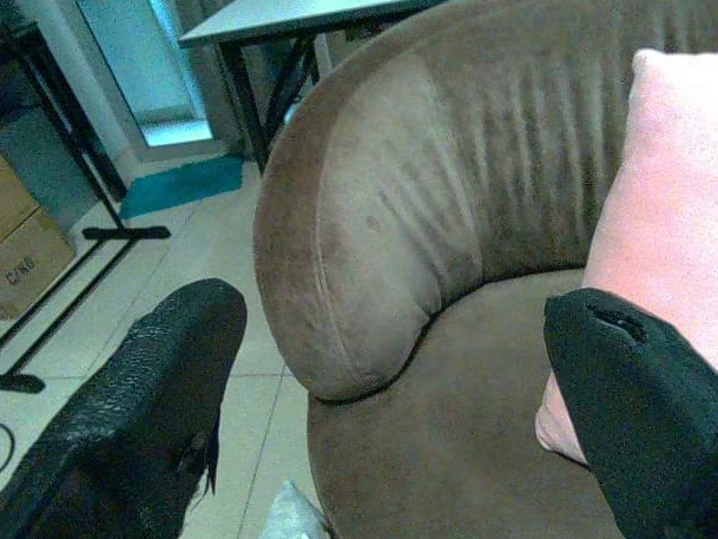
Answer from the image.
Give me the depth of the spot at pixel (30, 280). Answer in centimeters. Approx. 133.6cm
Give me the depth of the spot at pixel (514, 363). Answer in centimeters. Approx. 53.3cm
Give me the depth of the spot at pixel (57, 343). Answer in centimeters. Approx. 120.9cm
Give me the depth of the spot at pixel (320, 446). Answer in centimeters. Approx. 53.1cm
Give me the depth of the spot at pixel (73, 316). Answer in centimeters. Approx. 127.5cm
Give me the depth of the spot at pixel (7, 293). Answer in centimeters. Approx. 127.4cm
